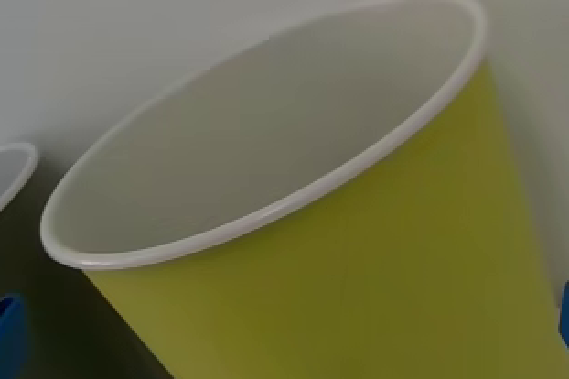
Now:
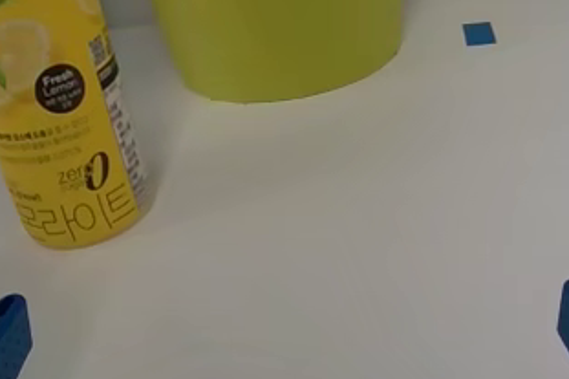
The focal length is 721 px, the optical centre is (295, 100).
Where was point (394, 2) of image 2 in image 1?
out of view
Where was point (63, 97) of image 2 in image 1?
out of view
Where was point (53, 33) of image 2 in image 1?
out of view
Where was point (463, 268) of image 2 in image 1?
out of view
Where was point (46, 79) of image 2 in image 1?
out of view
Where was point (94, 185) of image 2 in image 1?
out of view
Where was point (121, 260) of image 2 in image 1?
out of view
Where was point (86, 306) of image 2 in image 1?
out of view
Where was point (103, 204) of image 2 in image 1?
out of view
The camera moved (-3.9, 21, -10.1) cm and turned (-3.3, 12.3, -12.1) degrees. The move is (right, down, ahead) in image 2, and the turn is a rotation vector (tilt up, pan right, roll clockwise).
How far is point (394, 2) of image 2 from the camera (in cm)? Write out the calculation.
In image 1: out of view, so can't triangulate
Depth by eye ≈ 45.8 cm
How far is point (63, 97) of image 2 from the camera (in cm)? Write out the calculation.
In image 1: out of view, so can't triangulate
Depth by eye ≈ 29.8 cm
